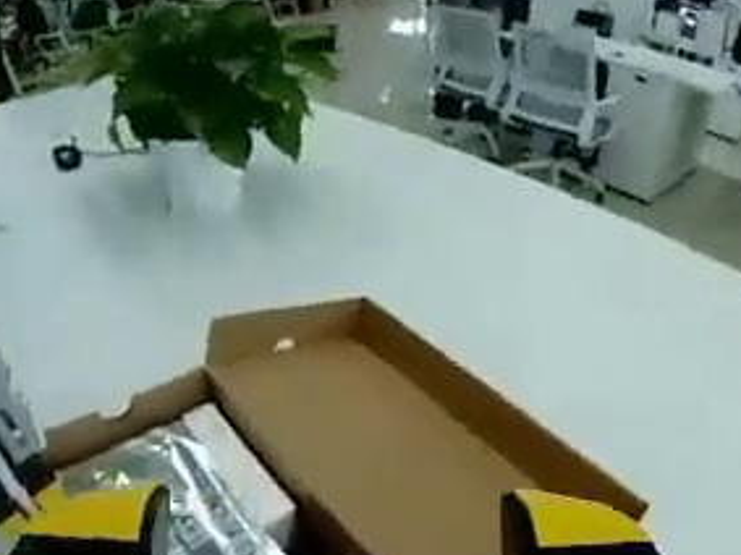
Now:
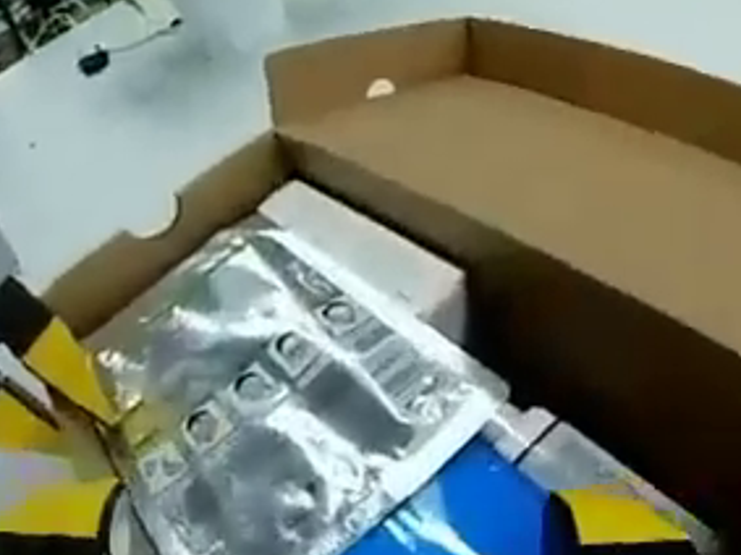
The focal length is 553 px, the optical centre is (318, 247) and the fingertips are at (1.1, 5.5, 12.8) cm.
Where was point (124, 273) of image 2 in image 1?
[89, 437]
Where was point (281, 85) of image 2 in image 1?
[217, 335]
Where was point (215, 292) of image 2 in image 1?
[148, 472]
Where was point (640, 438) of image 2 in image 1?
out of view
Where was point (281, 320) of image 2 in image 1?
[186, 506]
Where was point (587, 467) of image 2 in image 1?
out of view
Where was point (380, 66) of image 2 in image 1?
[289, 329]
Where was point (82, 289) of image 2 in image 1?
[62, 441]
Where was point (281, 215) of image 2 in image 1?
[196, 428]
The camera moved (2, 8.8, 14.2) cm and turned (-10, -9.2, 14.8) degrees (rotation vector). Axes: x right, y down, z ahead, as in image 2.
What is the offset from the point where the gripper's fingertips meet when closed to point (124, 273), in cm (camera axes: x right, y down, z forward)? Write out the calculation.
In image 1: (89, 437)
Lens distortion: too large to triangulate
Estimated depth ≈ 25.2 cm
Right of the camera ≈ -9.3 cm
Down from the camera ≈ 1.2 cm
From the fingertips = (right, down, depth) - fingertips = (-9.3, 1.2, 25.2) - (1.1, 5.5, 12.8) = (-10.4, -4.3, 12.4) cm
Between the fingers? no
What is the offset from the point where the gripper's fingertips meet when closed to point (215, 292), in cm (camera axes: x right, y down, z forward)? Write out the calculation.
In image 1: (148, 472)
Lens distortion: too large to triangulate
Estimated depth ≈ 23.3 cm
Right of the camera = (x - centre x) · depth / focal length = (215 - 318) · 23.3 / 553 = -4.3 cm
Down from the camera = (y - centre y) · depth / focal length = (292 - 247) · 23.3 / 553 = 1.9 cm
From the fingertips = (right, down, depth) - fingertips = (-4.3, 1.9, 23.3) - (1.1, 5.5, 12.8) = (-5.4, -3.6, 10.5) cm
Between the fingers? no
